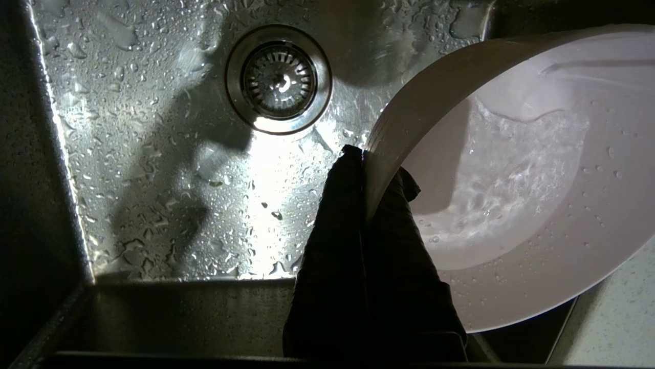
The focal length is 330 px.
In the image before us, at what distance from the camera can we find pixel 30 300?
0.34 m

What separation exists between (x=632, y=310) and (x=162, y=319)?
50.3 cm

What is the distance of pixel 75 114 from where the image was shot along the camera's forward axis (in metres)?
0.36

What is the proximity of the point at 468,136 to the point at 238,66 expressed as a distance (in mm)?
277

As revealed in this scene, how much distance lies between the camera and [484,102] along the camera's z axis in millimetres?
153

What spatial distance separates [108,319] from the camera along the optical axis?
15.61 inches

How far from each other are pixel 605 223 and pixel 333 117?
0.931 ft

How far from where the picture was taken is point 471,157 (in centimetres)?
16.8

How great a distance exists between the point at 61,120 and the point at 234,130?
18.2 cm

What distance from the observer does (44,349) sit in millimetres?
349

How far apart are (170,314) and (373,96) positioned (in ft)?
1.20

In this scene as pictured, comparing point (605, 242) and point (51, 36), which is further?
point (51, 36)

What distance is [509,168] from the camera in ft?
0.56

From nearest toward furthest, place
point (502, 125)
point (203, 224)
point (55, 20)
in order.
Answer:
1. point (502, 125)
2. point (55, 20)
3. point (203, 224)

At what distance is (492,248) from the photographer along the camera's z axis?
0.19 metres

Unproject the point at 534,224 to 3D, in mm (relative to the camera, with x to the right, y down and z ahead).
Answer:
(115, 20, 184)

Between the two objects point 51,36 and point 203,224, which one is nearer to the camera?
point 51,36

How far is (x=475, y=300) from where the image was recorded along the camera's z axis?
182mm

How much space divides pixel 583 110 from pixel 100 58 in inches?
16.01

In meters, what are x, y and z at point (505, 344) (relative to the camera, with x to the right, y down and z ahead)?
(0.185, 0.161, 0.341)

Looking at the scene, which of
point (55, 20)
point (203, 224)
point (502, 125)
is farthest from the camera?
point (203, 224)

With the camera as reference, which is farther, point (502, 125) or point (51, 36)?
point (51, 36)

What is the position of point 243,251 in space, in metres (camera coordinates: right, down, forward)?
(-0.114, 0.086, 0.454)
